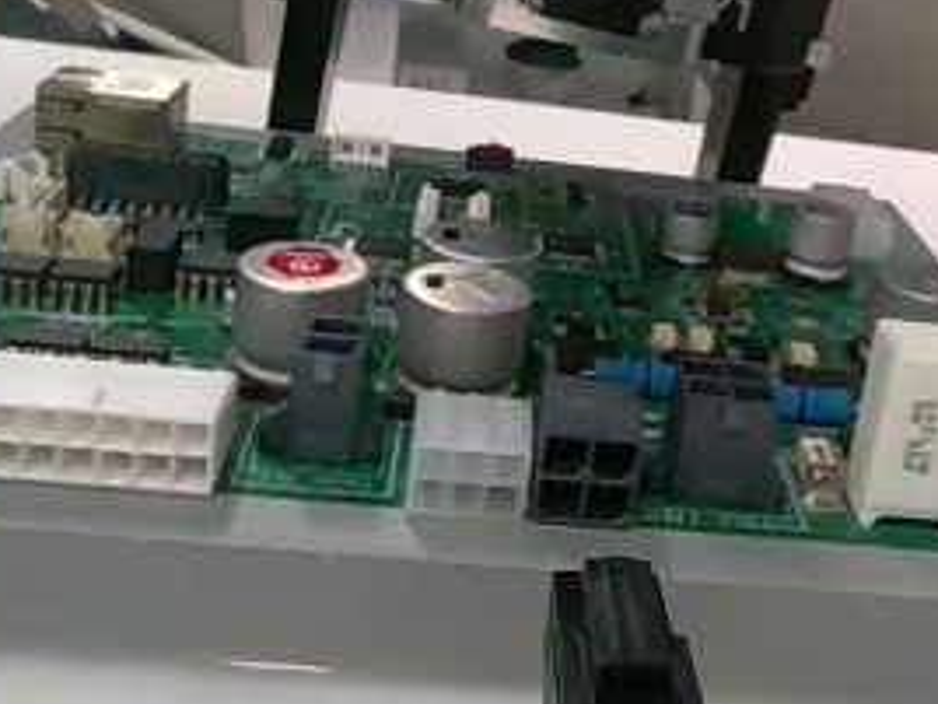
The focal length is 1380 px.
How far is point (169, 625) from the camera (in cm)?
15.6
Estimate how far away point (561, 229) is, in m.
0.261
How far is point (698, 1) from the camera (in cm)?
20.9
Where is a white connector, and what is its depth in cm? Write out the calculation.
Position in the image: (75, 422)
Endpoints: (80, 481), (90, 359)
Apparent span = √((90 − 80)² + (481 − 359)²) = 122 px
Physical span ≈ 1.5 cm
Depth = focal length × physical span ÷ apparent span = 1380 × 1.5 ÷ 122 = 17.0 cm
